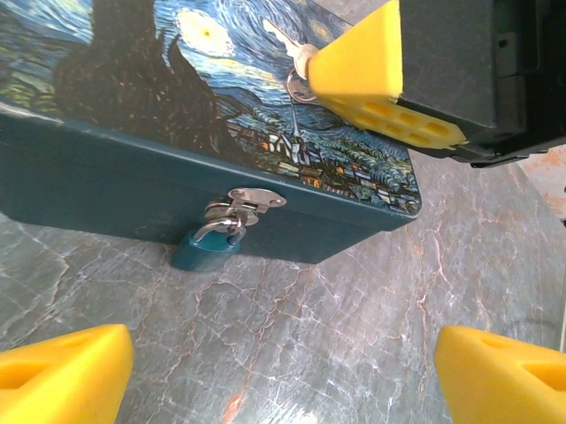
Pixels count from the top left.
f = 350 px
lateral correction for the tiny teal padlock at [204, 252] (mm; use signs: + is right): -34
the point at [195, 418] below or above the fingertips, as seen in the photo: below
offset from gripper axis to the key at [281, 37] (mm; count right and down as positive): -2, -75
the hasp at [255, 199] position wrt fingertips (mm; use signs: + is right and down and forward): -10, -21, 47
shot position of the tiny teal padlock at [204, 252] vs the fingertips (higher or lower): higher
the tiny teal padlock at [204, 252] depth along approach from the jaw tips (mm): 59
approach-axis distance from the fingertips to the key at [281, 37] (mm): 111
